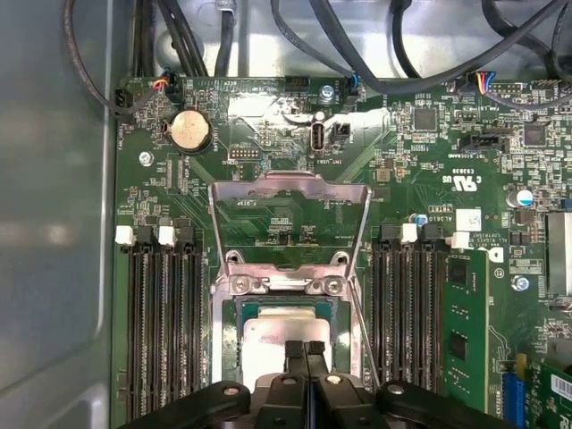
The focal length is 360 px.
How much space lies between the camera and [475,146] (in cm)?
17.8

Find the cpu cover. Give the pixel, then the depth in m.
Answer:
(290, 192), 0.185 m

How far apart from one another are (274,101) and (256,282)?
9.4cm

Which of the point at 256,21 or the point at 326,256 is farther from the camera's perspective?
the point at 256,21

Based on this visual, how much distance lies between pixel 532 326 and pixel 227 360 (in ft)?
0.516

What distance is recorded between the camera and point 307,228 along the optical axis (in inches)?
7.22

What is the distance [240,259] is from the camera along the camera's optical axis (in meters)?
0.181

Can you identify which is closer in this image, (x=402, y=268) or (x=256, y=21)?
(x=402, y=268)

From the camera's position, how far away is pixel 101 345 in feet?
0.574

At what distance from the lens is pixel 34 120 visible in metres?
0.128

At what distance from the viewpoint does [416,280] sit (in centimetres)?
17.8

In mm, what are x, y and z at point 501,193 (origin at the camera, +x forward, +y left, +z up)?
(184, -114, 13)

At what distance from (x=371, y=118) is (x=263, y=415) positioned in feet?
0.490

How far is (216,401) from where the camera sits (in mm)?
98

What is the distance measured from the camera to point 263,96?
0.611 ft

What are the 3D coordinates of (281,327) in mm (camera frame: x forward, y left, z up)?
(173, 1, -53)

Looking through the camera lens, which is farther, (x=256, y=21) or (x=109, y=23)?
(x=256, y=21)

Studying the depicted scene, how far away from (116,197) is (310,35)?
0.140 metres
